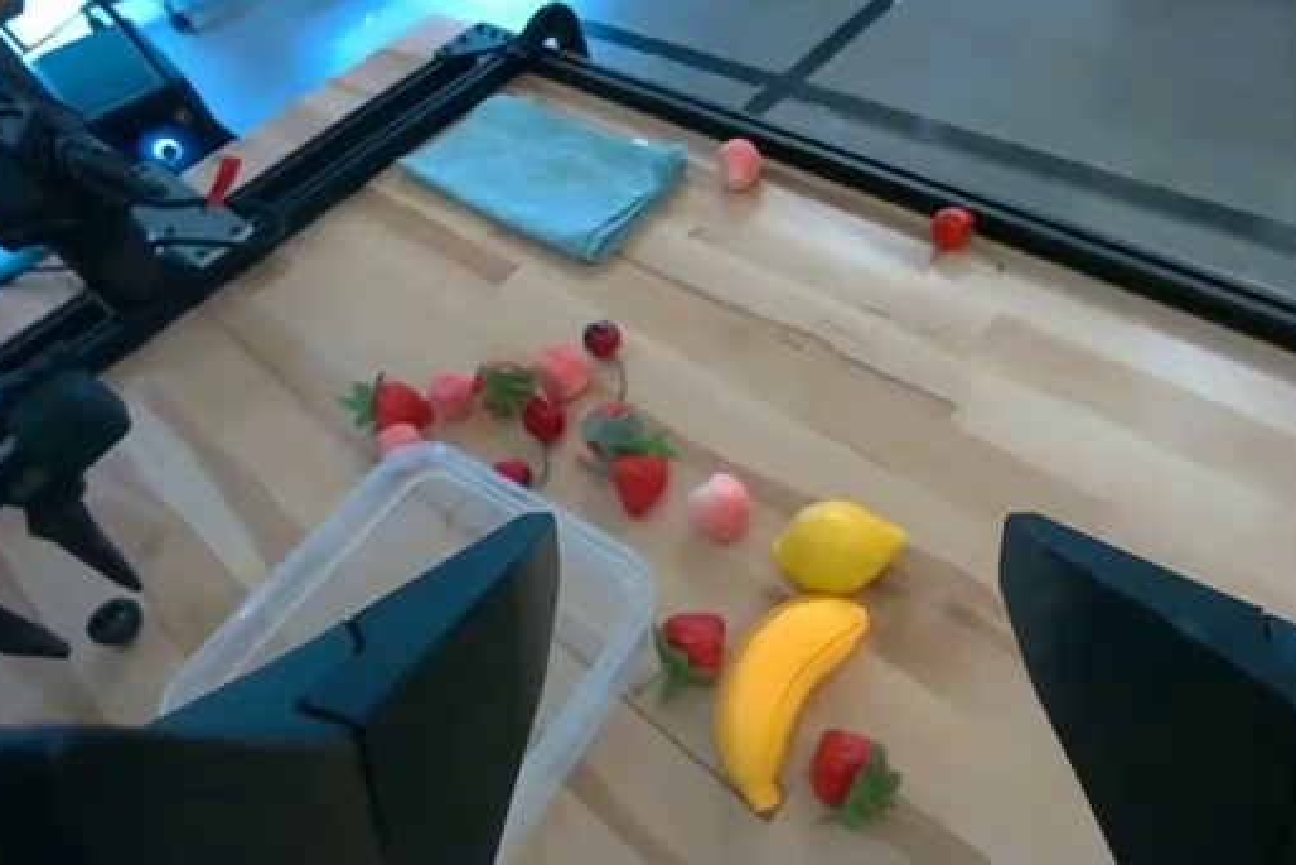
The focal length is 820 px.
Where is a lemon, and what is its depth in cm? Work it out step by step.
Position in the image: (838, 545)
Edges: (795, 514), (875, 576)
Span in pixels = sqrt((875 - 795)**2 + (576 - 514)**2) = 101 px
Real span ~ 4.7 cm
Depth = focal length * real span / span in pixels = 820 * 4.7 / 101 = 38.2 cm
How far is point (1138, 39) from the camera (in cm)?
214.2
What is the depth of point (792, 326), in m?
0.515
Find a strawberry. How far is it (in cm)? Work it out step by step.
Position in the image: (856, 777)
Edges: (818, 795), (885, 755)
Span in pixels = sqrt((885 - 818)**2 + (795 - 755)**2) = 78 px
Real span ~ 3.2 cm
Depth = focal length * real span / span in pixels = 820 * 3.2 / 78 = 33.6 cm
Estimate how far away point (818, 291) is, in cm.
53.0
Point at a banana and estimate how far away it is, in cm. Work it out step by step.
Position in the image: (805, 636)
Edges: (732, 778), (824, 595)
Span in pixels = sqrt((824 - 732)**2 + (778 - 595)**2) = 205 px
Real span ~ 8.8 cm
Depth = focal length * real span / span in pixels = 820 * 8.8 / 205 = 35.2 cm
